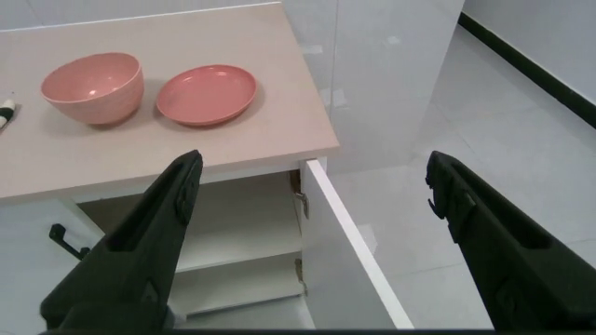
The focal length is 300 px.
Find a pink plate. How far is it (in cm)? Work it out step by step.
Location: (208, 94)
Edge pixels: (158, 95), (254, 95)
Span in the image = 254 − 158 = 96 px
Physical span ≈ 16.6 cm
Depth = focal length × physical span ÷ span in the image = 300 × 16.6 ÷ 96 = 51.9 cm
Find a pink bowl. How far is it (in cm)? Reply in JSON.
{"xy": [94, 87], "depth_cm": 52.6}
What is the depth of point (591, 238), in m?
1.164
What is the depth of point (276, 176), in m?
0.863
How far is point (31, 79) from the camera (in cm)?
62.0
